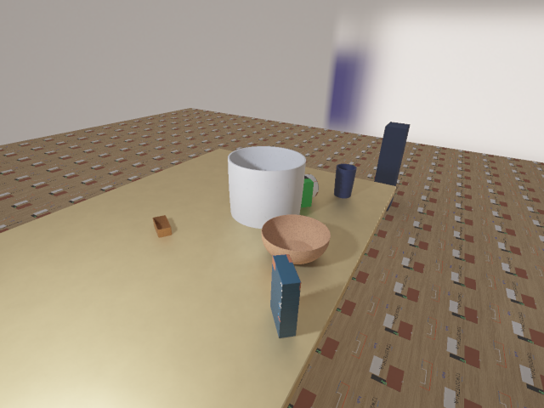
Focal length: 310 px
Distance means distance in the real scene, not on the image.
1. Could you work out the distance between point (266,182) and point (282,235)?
5.9 inches.
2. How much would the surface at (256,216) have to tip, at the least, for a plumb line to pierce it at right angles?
87 deg.
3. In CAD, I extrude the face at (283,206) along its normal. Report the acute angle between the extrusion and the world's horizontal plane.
2 deg.
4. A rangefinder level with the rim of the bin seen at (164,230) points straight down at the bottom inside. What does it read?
0.9 inches.
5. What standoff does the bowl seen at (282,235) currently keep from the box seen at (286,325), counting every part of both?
3.9 inches.
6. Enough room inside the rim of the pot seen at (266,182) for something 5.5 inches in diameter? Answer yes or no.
Yes.
